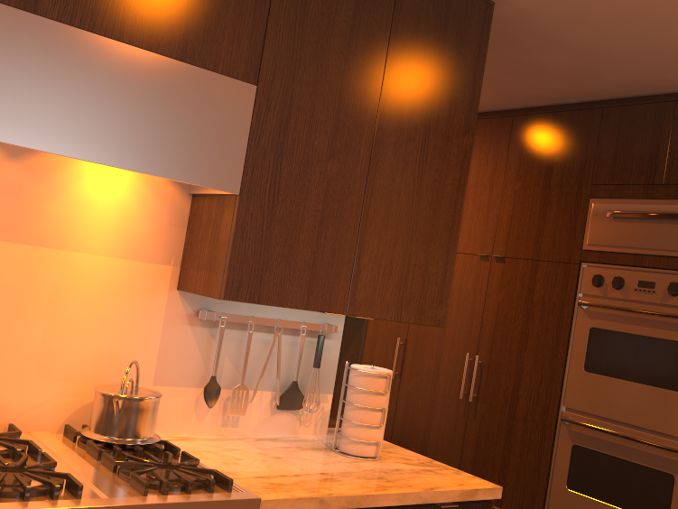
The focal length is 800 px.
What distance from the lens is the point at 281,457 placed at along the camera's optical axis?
8.11 ft

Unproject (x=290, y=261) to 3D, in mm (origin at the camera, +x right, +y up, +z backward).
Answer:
(-146, -21, -2424)

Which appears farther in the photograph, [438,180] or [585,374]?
[585,374]

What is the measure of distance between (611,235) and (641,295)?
336mm

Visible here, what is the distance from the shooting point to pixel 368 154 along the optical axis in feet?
8.43

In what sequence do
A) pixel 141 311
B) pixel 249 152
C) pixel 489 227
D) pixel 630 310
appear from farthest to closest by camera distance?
pixel 489 227 → pixel 630 310 → pixel 141 311 → pixel 249 152

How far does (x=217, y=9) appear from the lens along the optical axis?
223 cm

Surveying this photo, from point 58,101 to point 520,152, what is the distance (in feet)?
9.48

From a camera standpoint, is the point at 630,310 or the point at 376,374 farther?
the point at 630,310

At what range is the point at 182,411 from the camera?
2585mm

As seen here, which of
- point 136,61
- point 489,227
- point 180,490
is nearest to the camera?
point 180,490

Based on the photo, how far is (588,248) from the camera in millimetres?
3881

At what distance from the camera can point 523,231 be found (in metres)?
4.24

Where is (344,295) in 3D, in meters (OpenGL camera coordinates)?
(0.02, -0.13, -2.55)

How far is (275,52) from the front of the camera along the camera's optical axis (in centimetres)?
235

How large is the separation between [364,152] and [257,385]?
852 millimetres

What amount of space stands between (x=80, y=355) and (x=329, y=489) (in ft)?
2.73

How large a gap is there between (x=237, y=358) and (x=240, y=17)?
3.60ft

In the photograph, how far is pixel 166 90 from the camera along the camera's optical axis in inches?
84.9

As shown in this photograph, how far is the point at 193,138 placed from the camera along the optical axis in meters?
2.21

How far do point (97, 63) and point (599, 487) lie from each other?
2.87 metres

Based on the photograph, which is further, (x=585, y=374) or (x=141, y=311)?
(x=585, y=374)

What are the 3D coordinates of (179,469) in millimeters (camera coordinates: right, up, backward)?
(-403, -545, -2042)
